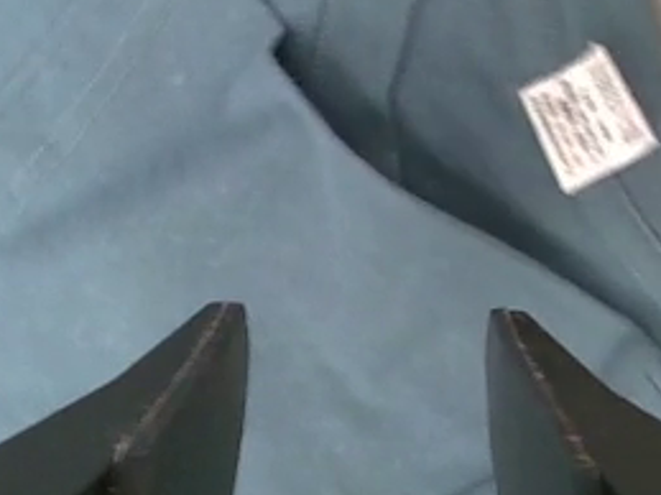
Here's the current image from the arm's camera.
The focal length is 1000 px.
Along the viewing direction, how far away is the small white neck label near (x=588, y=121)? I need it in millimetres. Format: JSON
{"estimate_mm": 233}
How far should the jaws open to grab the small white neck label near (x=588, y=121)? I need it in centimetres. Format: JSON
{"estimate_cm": 2.4}
